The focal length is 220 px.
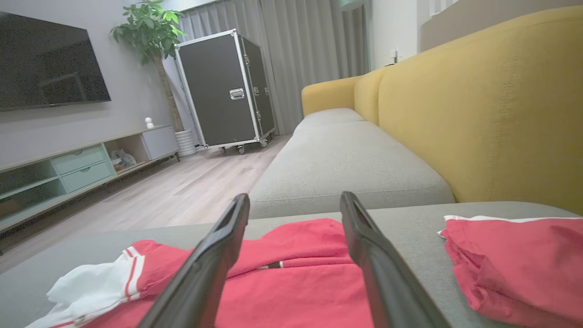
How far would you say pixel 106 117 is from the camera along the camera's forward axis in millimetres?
2363

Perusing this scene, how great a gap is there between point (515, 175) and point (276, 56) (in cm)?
347.8

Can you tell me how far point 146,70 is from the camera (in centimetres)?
295.6

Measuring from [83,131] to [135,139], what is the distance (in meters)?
0.44

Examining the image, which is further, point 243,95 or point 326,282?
point 243,95

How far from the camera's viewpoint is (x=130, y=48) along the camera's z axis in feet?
8.92

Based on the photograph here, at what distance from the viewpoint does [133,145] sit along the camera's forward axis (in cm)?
244.2

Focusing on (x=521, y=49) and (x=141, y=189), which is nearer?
(x=521, y=49)

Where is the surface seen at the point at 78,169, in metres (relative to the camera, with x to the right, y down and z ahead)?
(-1.730, -0.102, 1.758)

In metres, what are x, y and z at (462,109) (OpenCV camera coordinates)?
(0.408, -0.175, 0.527)

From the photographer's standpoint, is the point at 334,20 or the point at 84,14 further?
the point at 334,20

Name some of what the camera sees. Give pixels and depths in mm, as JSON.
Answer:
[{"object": "garment", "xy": [295, 274], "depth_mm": 247}, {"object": "yellow backrest", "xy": [478, 105], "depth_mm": 468}]

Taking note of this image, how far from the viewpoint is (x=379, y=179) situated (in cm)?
58.2

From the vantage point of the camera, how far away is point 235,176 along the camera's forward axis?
199.3cm

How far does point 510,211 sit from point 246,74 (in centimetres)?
253.6

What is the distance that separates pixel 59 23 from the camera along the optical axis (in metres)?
1.92

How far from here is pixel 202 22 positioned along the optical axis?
3.28 m

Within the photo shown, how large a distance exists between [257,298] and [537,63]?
0.60 meters
